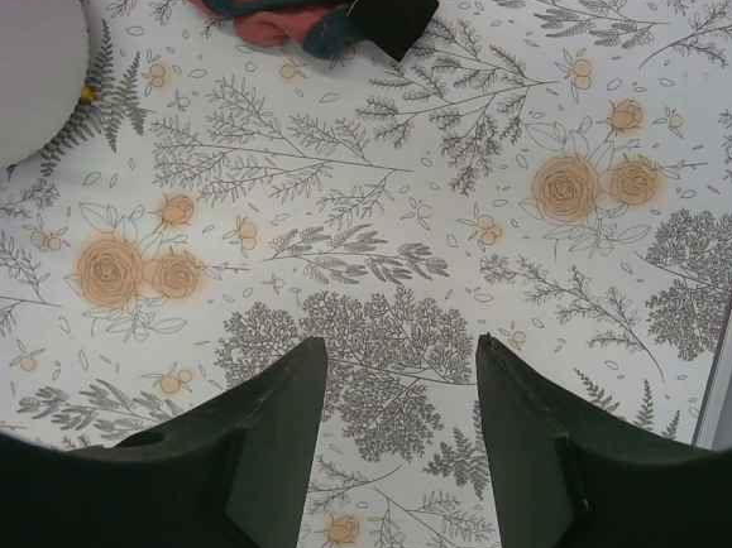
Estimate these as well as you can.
Prompt: Project the fingertip-to-white divided bowl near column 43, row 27 vector onto the approach axis: how long is it? Roughly is fine.
Response: about 17 cm

Prompt: Should the hand be moved left or right to match up with the white divided bowl?
Response: left

